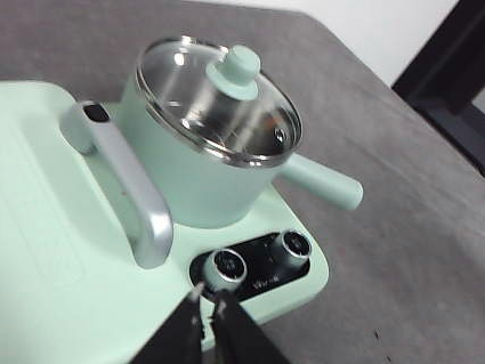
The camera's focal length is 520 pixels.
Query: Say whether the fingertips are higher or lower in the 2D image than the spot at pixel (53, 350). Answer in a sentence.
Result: The fingertips are higher in the 2D image.
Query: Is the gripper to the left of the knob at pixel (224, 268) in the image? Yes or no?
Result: yes
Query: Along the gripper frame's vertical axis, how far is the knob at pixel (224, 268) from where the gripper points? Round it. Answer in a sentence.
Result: The up/down offset of the knob at pixel (224, 268) from the tool axis, in the gripper frame, is 5 in down.
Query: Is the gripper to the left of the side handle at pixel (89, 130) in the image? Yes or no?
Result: no
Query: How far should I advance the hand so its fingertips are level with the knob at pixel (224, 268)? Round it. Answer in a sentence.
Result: Ignoring sideways offset, the knob at pixel (224, 268) is ahead of the fingertips along the gripper's pointing direction by 10 in.
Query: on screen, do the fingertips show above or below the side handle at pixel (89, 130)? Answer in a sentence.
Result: In the photo, the fingertips are below the side handle at pixel (89, 130).
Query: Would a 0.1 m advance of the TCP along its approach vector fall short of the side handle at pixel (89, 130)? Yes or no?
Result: yes
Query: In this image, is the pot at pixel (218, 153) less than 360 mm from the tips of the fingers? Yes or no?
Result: yes
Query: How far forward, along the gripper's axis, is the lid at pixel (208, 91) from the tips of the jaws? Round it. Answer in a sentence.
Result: Moving straight along its axis, the tool tip reaches the level of the lid at pixel (208, 91) after 13 in.
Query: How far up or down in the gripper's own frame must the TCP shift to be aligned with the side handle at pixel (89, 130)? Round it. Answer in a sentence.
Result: The TCP, moving up or down in gripper coordinates to center on the side handle at pixel (89, 130), needs to go 1 in down.
